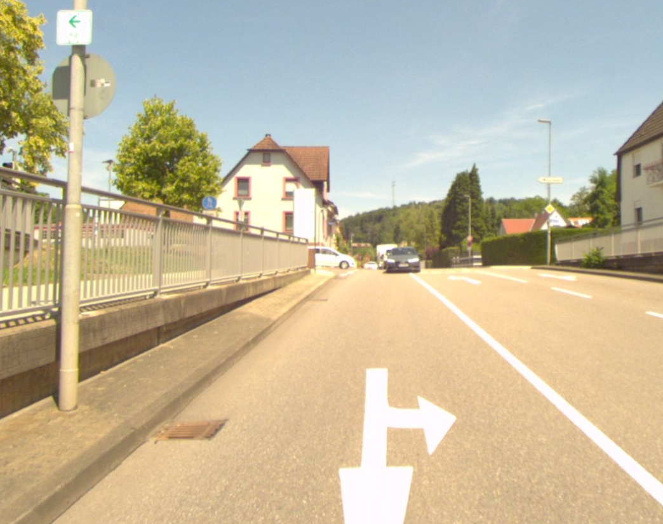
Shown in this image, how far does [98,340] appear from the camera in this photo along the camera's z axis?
245 inches

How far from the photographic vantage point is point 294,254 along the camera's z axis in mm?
21096

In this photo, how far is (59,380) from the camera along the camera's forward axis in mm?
4945

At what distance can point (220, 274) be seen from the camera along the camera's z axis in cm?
1139

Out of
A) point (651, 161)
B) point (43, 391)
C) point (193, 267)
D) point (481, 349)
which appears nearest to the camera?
point (43, 391)

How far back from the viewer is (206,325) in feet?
33.7

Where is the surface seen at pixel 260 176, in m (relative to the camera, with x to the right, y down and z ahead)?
(-5.66, -7.03, 47.74)

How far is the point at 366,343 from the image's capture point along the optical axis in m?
9.35

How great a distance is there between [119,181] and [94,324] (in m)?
24.5

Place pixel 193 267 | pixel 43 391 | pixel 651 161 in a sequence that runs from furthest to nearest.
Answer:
pixel 651 161
pixel 193 267
pixel 43 391

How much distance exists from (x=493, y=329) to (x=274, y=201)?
38.7m

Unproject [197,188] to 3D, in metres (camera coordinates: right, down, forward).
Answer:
(-6.46, -3.59, 28.90)

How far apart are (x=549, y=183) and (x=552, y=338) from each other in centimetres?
2452

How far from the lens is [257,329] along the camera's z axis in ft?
34.0

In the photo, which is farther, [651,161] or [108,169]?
[651,161]

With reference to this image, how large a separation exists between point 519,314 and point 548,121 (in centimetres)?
2310

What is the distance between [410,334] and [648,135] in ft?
90.3

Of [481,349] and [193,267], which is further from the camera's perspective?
[193,267]

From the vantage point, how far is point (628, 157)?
33.3m

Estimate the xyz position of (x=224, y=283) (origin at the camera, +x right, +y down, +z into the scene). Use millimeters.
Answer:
(-2084, 422, 11687)

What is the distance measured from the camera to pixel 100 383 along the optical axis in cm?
637

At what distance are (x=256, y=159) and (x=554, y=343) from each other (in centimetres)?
4138

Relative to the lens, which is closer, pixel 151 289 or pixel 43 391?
pixel 43 391
